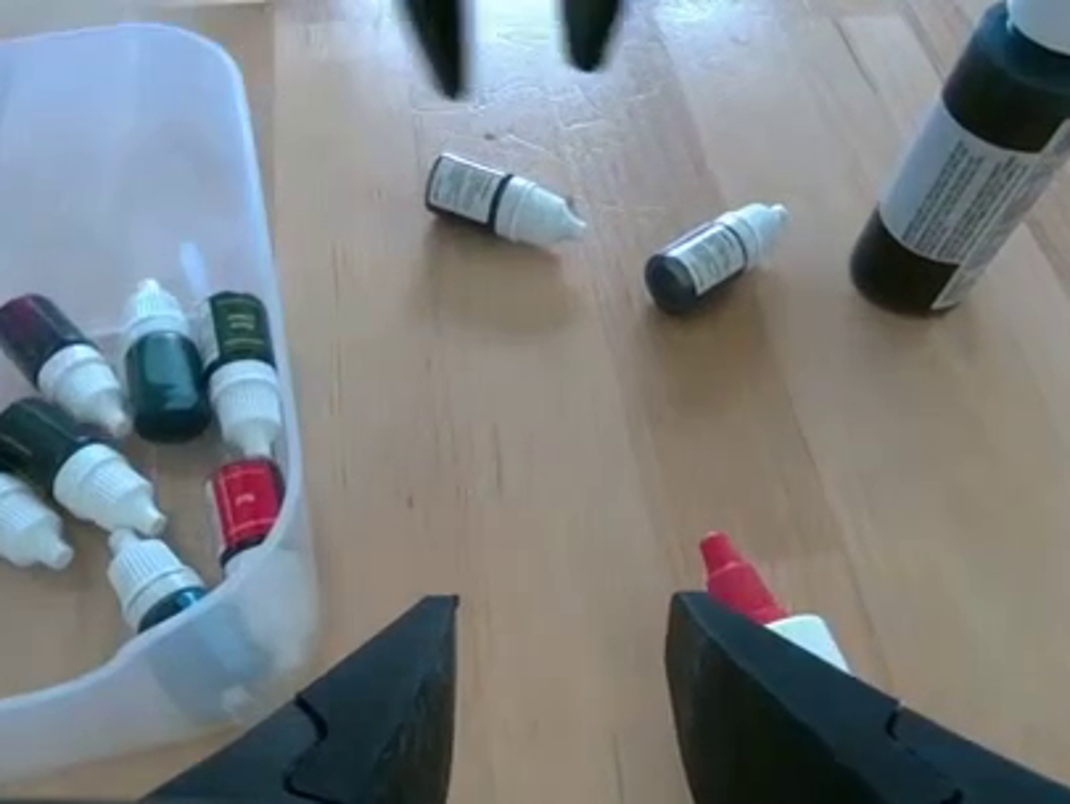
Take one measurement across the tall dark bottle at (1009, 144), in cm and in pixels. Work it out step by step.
Physical size ≈ 3.3 cm
Endpoints: (944, 94), (1052, 178)
Size in pixels = √((1052 - 944)² + (178 - 94)²) = 137 px
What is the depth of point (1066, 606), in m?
0.205
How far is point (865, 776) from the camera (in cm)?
6.1
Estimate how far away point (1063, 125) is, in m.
0.191
